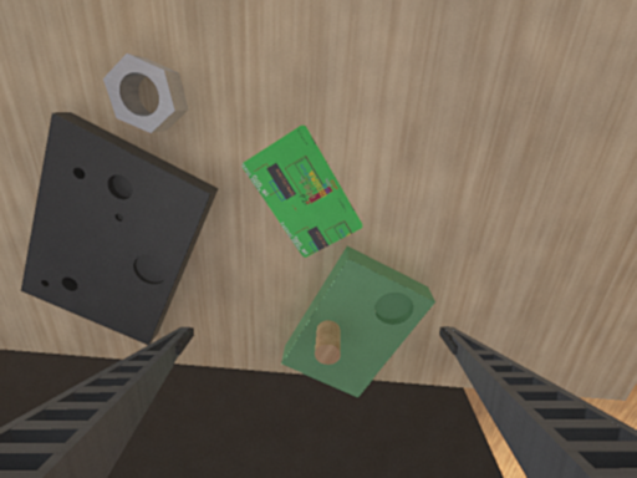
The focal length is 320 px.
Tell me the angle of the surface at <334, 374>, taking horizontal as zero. 0 deg
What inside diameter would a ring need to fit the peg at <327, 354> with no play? 1.8 cm
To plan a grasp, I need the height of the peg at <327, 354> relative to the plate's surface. 2.7 cm
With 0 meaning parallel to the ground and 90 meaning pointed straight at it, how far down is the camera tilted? 67 deg
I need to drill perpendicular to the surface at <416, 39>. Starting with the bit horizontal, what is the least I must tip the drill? 90 deg
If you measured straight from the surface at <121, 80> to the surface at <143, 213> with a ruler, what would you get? 8.6 cm
